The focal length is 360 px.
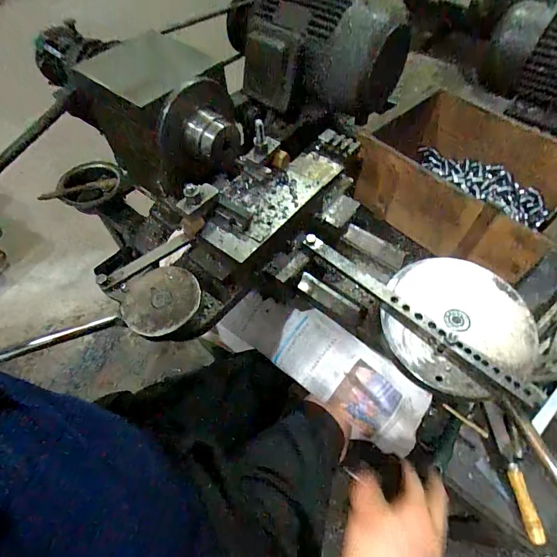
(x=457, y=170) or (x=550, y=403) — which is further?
(x=457, y=170)

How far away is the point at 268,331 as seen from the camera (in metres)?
0.651

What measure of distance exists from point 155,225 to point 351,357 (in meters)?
0.493

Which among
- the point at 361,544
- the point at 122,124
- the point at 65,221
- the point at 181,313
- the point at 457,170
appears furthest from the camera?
the point at 65,221

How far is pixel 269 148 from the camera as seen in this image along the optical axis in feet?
1.677

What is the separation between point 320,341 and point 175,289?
240 millimetres

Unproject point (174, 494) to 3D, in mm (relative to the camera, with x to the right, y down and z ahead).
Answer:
(-139, 288, 481)

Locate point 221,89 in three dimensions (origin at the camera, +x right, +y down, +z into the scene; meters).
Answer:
(-0.081, -0.267, 0.508)

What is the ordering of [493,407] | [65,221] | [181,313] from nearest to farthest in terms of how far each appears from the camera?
[181,313], [493,407], [65,221]

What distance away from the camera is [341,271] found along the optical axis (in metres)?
0.503

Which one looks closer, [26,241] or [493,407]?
[493,407]

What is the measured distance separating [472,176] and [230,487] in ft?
2.330

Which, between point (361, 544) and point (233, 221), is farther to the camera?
point (233, 221)

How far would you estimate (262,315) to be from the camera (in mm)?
628

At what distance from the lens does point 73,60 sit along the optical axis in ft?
2.108

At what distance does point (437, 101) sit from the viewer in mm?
663

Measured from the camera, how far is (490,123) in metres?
0.725

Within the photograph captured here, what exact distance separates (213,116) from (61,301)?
1495 millimetres

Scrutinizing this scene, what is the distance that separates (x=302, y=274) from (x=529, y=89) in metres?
0.595

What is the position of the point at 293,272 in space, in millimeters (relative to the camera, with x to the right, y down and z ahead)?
(22, -9, 514)

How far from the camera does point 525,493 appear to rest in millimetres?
458

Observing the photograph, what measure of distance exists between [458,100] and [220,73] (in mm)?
464

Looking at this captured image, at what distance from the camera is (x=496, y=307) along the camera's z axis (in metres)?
0.471
